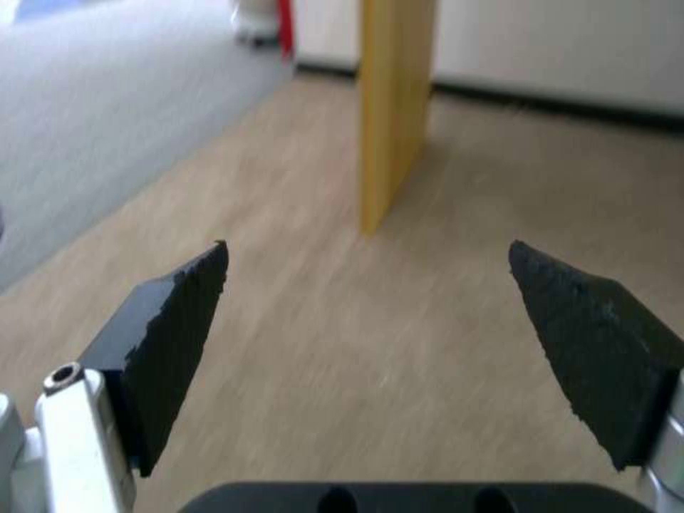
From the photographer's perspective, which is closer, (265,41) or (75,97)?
(75,97)

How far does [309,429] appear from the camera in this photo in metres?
0.452

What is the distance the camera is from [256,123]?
1.080 m

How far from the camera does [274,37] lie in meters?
1.652

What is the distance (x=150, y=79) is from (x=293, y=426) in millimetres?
1382

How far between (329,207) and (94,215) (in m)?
0.540

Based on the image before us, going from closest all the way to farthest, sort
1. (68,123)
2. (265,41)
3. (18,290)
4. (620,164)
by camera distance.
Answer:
1. (18,290)
2. (620,164)
3. (68,123)
4. (265,41)

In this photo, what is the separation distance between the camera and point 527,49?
3.145 ft

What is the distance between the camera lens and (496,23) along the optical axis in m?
0.964

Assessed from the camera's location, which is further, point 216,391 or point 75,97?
point 75,97

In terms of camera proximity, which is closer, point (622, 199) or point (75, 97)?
point (622, 199)

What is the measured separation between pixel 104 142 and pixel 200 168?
1.238 ft

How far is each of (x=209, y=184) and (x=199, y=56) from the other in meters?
0.986

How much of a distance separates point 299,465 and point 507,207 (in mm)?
584

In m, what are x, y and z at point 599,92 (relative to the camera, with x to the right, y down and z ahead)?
(0.695, -0.327, 0.921)

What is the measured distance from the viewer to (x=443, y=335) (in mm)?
533

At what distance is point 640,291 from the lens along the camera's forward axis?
0.567 metres

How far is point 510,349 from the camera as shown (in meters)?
0.507

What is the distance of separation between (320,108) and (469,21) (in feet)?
1.595

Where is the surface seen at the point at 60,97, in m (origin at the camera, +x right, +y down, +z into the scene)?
(-1.075, -0.447, 1.303)

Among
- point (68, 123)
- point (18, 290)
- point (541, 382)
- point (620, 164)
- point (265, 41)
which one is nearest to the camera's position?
point (541, 382)

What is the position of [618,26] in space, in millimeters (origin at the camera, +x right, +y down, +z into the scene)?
(683, -422, 845)

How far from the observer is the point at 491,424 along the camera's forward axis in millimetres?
438
